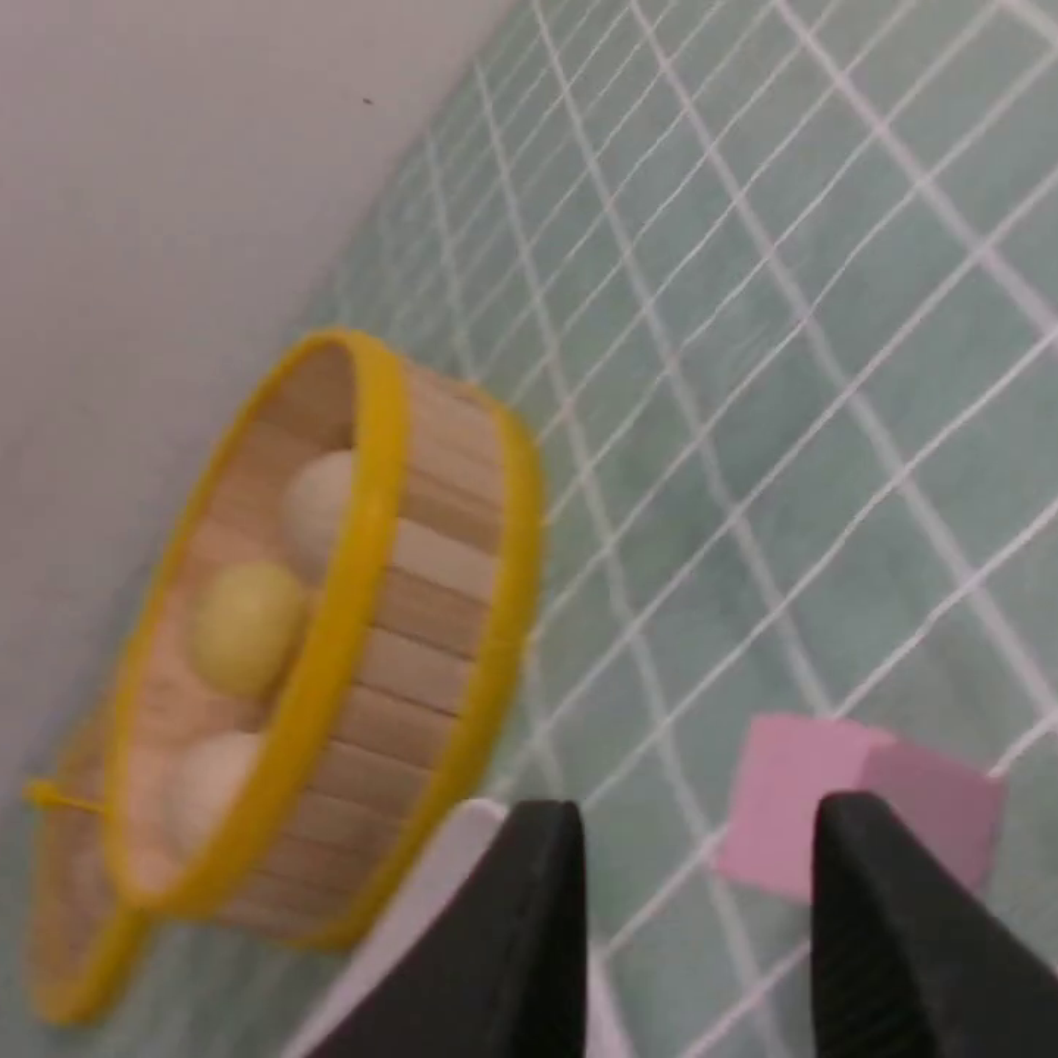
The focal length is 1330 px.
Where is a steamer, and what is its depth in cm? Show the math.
Position in the image: (406, 617)
Opposite edges: (178, 920), (474, 387)
Size in the image = √((474 - 178)² + (920 - 387)²) = 610 px
Physical size ≈ 20.5 cm
Depth = focal length · physical size / size in the image = 1330 · 20.5 / 610 = 44.7 cm
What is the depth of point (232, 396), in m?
0.862
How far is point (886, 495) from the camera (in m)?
0.312
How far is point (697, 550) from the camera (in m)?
0.369
